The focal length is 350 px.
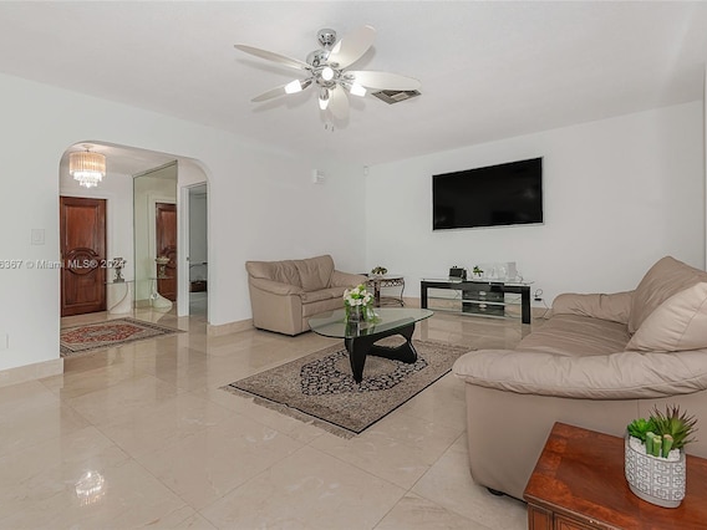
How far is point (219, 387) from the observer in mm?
2751

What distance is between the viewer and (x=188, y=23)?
235 cm

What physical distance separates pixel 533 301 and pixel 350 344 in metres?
3.51

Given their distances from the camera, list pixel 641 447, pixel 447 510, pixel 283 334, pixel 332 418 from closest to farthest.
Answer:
pixel 641 447
pixel 447 510
pixel 332 418
pixel 283 334

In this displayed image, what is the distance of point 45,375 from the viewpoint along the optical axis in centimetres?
313

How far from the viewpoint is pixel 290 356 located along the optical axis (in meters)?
3.51

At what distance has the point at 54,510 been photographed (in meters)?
1.50

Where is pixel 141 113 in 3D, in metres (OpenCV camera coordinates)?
(-2.25, -1.60, 3.77)

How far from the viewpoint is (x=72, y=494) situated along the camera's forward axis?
5.23ft

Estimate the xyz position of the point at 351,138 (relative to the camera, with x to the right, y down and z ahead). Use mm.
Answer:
(-20, -1799, 4976)

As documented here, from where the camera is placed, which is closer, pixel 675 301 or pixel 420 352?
pixel 675 301

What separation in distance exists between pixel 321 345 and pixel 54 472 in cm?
238

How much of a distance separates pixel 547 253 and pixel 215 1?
4760mm

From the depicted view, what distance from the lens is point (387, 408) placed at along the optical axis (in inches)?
91.1

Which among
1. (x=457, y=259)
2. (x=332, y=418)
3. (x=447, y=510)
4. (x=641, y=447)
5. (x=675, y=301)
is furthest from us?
(x=457, y=259)

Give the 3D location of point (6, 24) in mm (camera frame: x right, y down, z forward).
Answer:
(-2287, -1591, 2376)

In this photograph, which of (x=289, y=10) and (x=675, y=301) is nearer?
(x=675, y=301)

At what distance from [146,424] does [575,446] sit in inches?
91.2

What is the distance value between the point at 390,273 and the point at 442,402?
4276 mm

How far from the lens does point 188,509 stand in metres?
1.48

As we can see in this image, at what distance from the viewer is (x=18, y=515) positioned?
1.48 m

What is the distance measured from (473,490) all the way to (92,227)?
7015 mm

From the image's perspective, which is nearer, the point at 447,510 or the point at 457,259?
the point at 447,510
